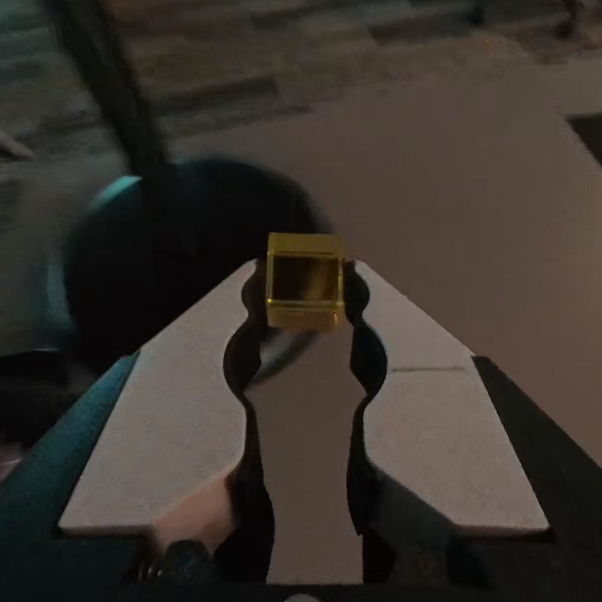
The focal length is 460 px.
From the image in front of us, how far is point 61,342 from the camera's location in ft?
1.244

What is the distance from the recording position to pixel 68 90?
202.3cm

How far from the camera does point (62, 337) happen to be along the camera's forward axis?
377 millimetres

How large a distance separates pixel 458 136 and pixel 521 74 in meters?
0.134

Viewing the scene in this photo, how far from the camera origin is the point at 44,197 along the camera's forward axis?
1.546 ft

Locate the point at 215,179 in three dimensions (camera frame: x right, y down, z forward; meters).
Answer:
(-0.079, -0.112, 0.423)

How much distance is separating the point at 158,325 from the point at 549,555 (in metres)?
0.319

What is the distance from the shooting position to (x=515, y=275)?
382mm

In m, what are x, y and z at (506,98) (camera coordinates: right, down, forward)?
(0.227, -0.223, 0.503)

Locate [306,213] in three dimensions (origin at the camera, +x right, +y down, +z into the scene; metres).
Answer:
(0.005, -0.075, 0.394)

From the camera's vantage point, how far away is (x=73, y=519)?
65 mm

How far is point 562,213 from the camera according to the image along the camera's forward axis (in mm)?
413

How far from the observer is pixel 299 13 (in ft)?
7.346

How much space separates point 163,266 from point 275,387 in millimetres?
135

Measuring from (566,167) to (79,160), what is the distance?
501mm

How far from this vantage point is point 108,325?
1.150 ft

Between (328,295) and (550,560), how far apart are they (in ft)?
0.308
